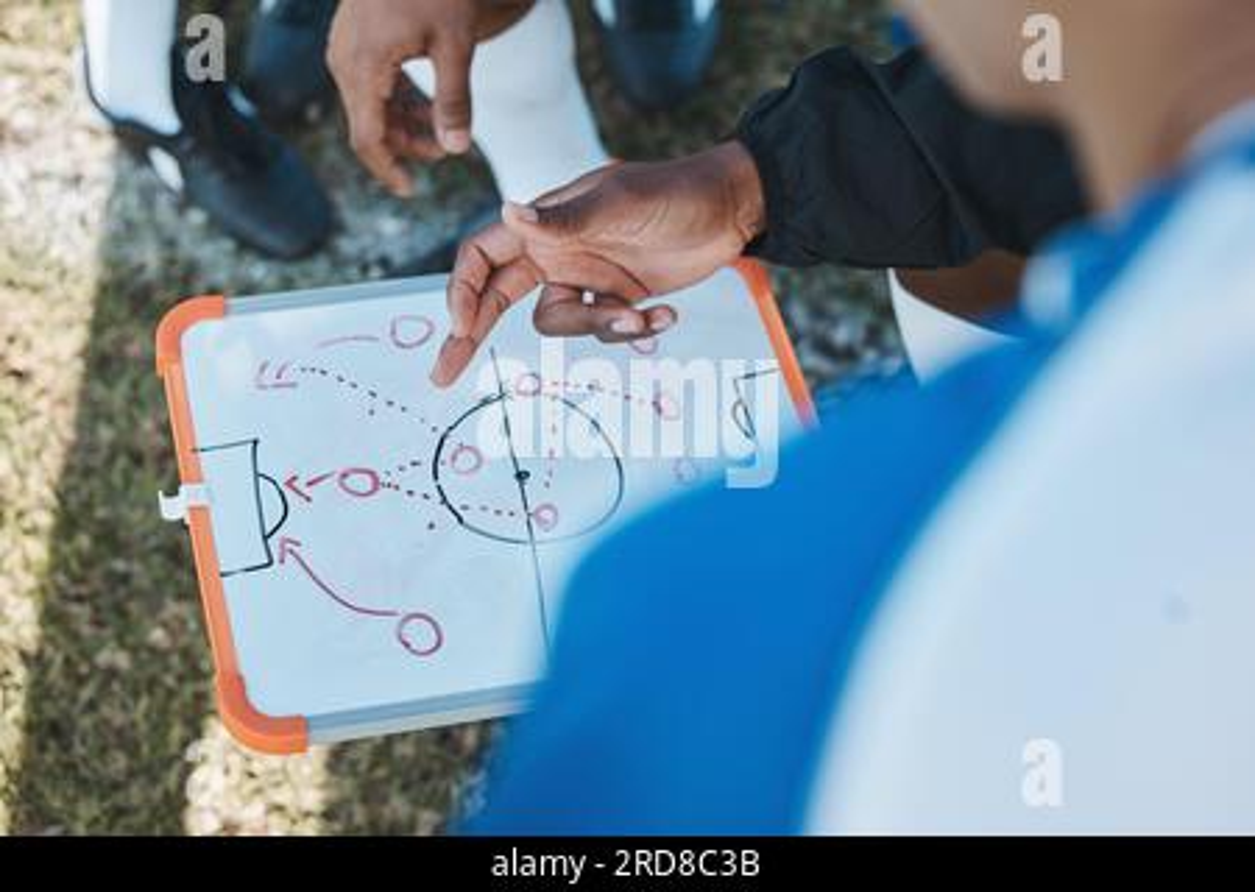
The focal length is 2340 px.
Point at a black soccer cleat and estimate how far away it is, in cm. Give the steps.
Location: (232, 168)
Opposite edges: (85, 65), (324, 241)
Size in pixels = sqrt((324 - 85)**2 + (241 - 65)**2) = 297 px
True size ~ 24.0 cm
Distance = focal length * true size / size in pixels = 2340 * 24.0 / 297 = 189.1 cm
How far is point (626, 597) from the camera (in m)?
1.049
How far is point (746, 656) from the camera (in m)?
1.002
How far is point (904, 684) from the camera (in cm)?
91.9
